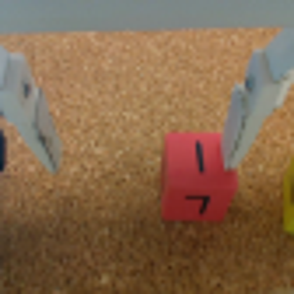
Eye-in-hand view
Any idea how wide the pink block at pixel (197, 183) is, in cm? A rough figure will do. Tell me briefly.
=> The pink block at pixel (197, 183) is approximately 3 cm in width.
